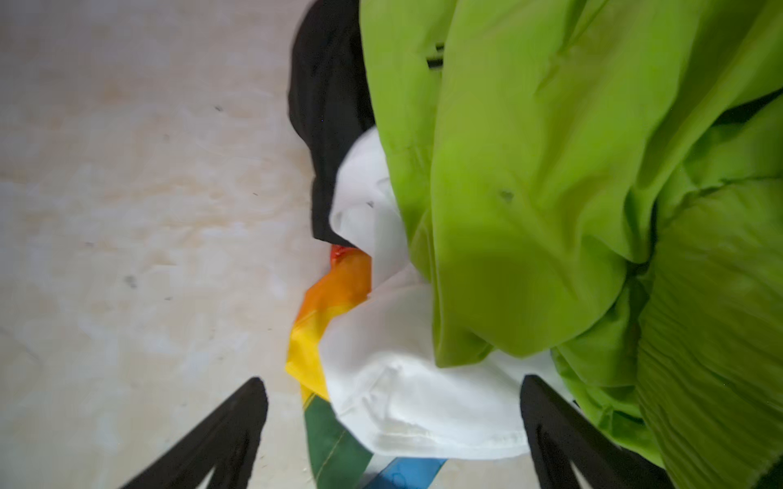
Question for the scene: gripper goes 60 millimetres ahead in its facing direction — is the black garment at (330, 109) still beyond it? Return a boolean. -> True
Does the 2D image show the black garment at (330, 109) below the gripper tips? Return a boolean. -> False.
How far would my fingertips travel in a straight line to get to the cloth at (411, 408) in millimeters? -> It's 37 millimetres.
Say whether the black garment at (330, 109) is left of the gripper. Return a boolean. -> True
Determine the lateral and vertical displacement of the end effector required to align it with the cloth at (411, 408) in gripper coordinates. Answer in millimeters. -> The gripper should go 8 millimetres right and 32 millimetres down.
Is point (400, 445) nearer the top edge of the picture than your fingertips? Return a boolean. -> False.
